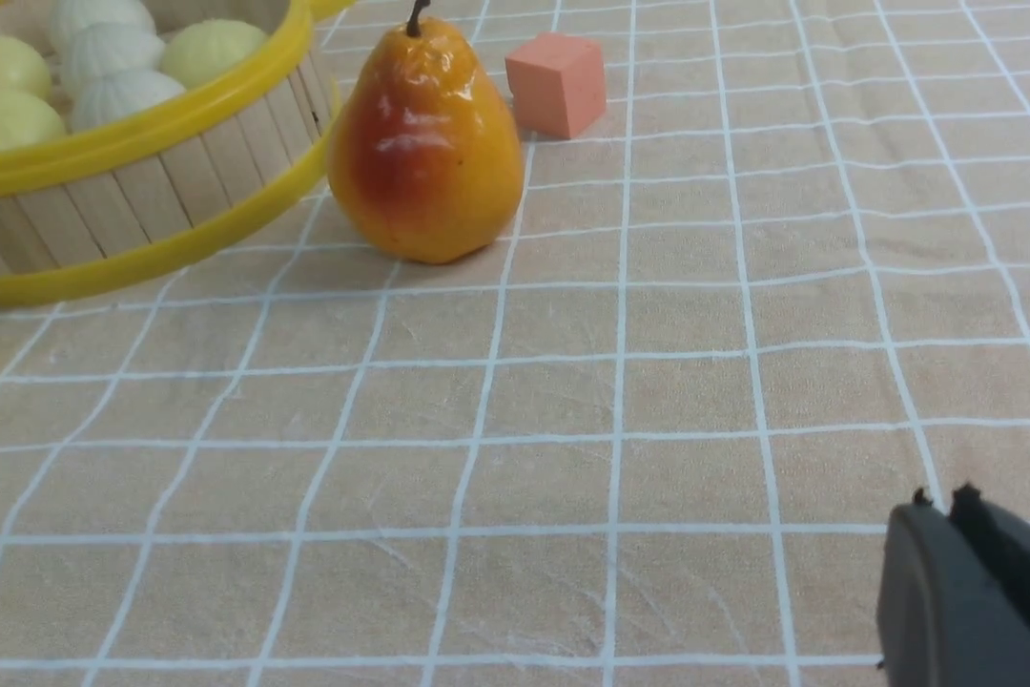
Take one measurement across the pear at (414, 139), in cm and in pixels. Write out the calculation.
True span ≈ 8.5 cm
Edge pixels: (365, 62), (483, 247)
Apparent span = √((483 − 365)² + (247 − 62)²) = 219 px
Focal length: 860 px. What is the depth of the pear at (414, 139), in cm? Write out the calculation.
Depth = focal length × true span ÷ apparent span = 860 × 8.5 ÷ 219 = 33.4 cm
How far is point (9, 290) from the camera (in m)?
0.38
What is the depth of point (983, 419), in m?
0.28
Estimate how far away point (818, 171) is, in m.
0.39
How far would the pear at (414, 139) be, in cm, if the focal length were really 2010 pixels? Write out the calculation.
Depth = focal length × true span ÷ apparent span = 2010 × 8.5 ÷ 219 = 78.0 cm
